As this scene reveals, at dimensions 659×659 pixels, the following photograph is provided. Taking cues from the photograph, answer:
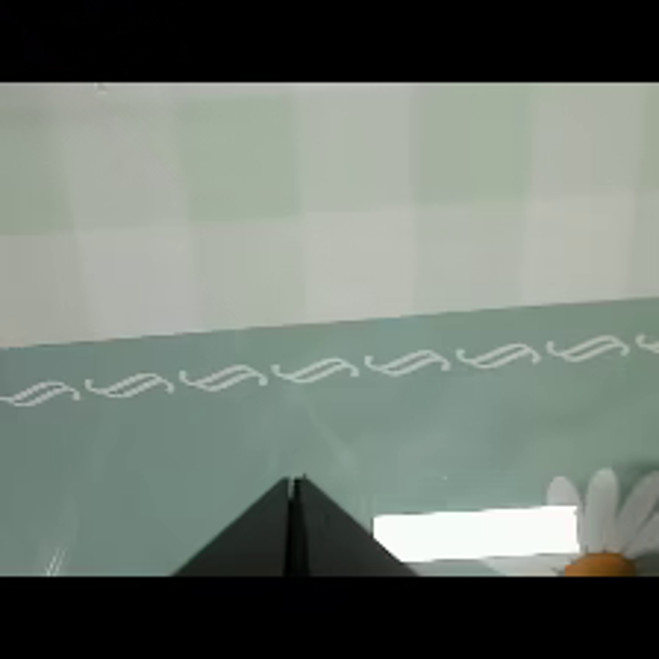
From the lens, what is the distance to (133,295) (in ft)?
0.86

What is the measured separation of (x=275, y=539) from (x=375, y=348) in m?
0.14

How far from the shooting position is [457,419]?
28.8cm

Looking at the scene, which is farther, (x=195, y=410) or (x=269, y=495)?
(x=195, y=410)

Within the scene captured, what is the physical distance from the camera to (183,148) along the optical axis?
0.24m

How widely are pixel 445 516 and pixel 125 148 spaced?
0.677ft

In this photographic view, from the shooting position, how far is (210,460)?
28.9cm

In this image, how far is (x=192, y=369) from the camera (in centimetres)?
27.4

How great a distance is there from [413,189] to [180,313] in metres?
0.10

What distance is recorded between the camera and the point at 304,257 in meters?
0.26

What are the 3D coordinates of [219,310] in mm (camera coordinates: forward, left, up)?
(266, 26, 22)

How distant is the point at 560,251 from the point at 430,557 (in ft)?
0.49

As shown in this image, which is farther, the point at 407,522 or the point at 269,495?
the point at 407,522

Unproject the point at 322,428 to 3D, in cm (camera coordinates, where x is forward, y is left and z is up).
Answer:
(28.6, -1.5, -2.6)

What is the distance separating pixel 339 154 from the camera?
248 mm

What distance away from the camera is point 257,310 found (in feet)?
0.88

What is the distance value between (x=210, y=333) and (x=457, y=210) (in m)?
0.11

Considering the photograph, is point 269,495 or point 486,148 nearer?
point 269,495

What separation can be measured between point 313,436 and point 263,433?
2.1cm

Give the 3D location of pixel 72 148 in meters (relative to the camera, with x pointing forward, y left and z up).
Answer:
(0.240, 0.076, 0.077)

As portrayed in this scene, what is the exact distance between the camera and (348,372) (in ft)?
0.92
